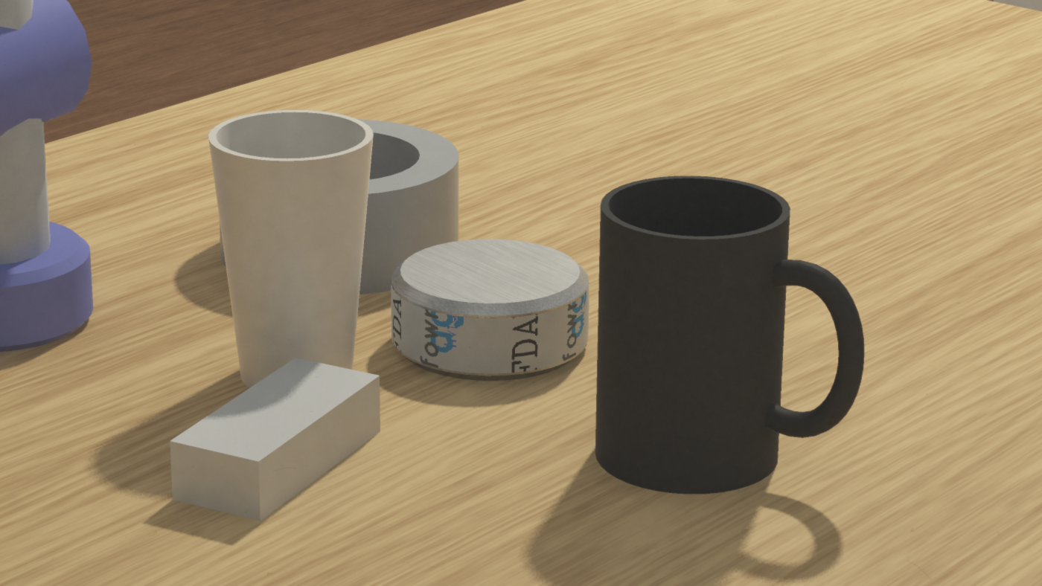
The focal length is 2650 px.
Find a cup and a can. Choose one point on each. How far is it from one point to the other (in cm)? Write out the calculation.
Cup: at (292, 233), depth ≈ 106.3 cm
Can: at (490, 309), depth ≈ 110.0 cm
Gap across the image ≈ 8.4 cm
Depth gap = 110.0 − 106.3 = 3.7 cm
Distance = √(gap across the image² + depth gap²) = √(8.4² + 3.7²) = 9.2 cm
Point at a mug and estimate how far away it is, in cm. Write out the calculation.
Position in the image: (704, 335)
Edge pixels: (727, 491), (734, 180)
Size in the image = √((734 − 727)² + (491 − 180)²) = 311 px
Physical size ≈ 12.2 cm
Distance from the camera = focal length × physical size ÷ size in the image = 2650 × 12.2 ÷ 311 = 104.0 cm
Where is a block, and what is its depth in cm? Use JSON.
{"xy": [275, 438], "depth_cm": 100.0}
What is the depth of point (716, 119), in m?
1.453
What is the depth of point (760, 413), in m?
1.014
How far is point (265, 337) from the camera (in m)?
1.087
